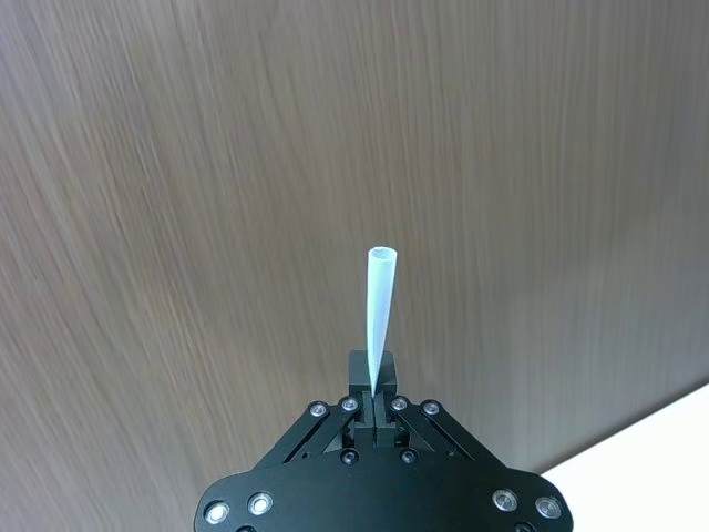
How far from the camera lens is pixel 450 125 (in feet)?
0.853

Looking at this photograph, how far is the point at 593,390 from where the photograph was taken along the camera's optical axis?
398 millimetres

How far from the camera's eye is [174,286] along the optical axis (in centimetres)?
22.4

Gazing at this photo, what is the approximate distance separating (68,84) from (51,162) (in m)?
0.034

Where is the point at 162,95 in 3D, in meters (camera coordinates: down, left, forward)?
(-0.078, 0.087, 0.196)

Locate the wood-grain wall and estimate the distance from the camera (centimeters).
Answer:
(334, 145), 23.5 centimeters

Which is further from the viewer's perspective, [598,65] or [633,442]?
[633,442]

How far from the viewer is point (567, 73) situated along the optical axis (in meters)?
0.283

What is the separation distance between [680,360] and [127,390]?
0.506m

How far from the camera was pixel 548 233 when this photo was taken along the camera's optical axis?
12.53 inches

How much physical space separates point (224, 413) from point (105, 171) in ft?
0.483

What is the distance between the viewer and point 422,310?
0.292 m

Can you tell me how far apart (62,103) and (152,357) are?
0.417 feet

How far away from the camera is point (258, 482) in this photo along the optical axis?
0.435 ft

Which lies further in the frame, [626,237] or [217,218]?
[626,237]

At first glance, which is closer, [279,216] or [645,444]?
[279,216]

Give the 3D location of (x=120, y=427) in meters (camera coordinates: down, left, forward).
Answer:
(0.086, 0.126, 0.233)

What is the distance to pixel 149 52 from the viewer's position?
0.190m
